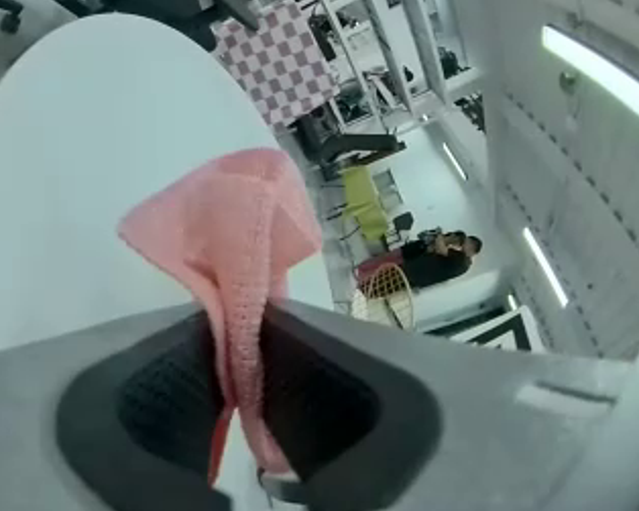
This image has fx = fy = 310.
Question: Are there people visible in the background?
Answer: Yes, near the far wall.

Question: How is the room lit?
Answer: The room is brightly lit by long tube lights on the ceiling.

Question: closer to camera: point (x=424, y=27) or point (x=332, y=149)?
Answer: Point (x=332, y=149).

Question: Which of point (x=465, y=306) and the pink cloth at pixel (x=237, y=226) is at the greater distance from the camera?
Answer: Point (x=465, y=306).

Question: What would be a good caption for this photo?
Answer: A gripper holds up a piece of pink fabric by a white table in a bright workspace.

